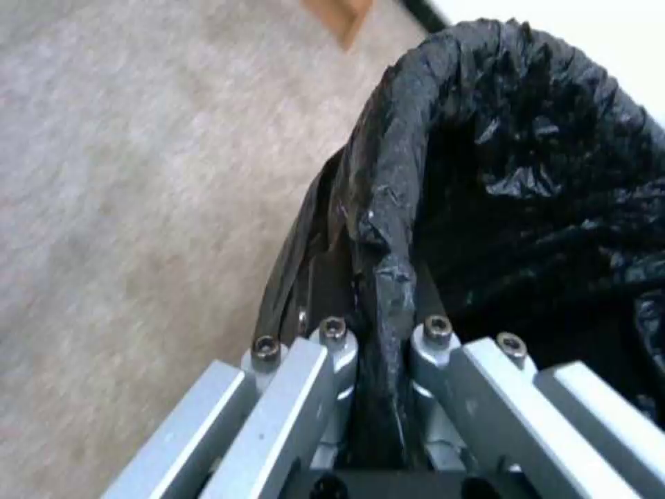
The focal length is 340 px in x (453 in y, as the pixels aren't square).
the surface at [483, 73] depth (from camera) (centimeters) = 16.0
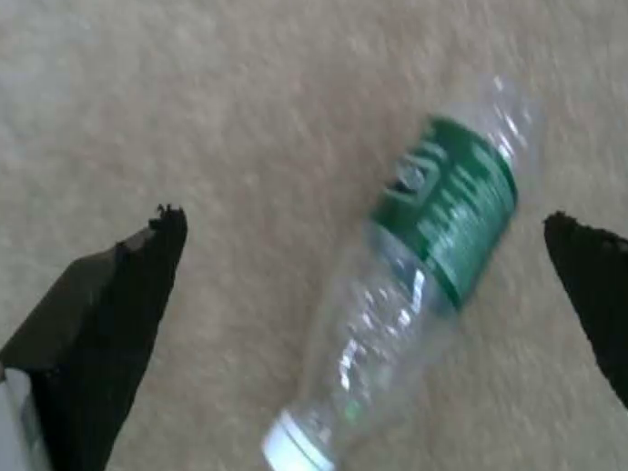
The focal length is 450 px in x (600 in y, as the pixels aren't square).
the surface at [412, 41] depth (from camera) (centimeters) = 27.8
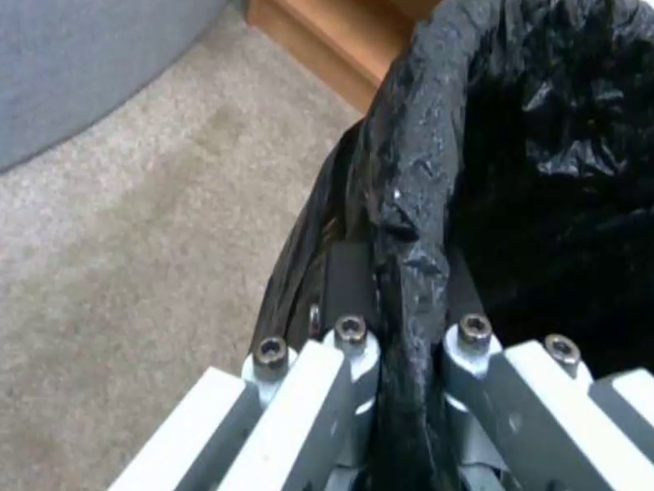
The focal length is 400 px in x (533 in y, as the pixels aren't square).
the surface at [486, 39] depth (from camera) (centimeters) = 14.8
